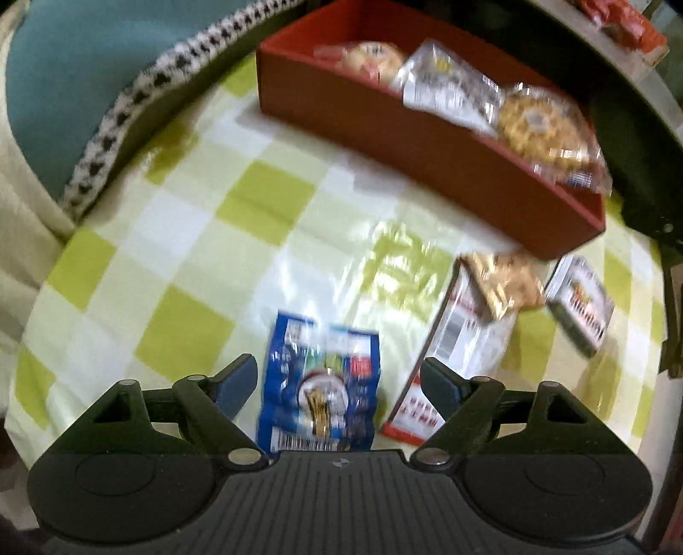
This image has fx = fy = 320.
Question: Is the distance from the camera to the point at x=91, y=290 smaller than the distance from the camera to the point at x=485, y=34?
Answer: Yes.

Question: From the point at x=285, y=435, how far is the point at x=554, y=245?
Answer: Approx. 24.4 centimetres.

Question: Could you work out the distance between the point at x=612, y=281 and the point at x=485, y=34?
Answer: Approx. 29.5 centimetres.

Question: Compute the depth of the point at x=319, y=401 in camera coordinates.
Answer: Approx. 18.0 centimetres.

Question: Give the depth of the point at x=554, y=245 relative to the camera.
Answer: Approx. 21.6 centimetres.

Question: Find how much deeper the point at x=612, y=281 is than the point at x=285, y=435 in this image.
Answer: Approx. 7.1 centimetres.

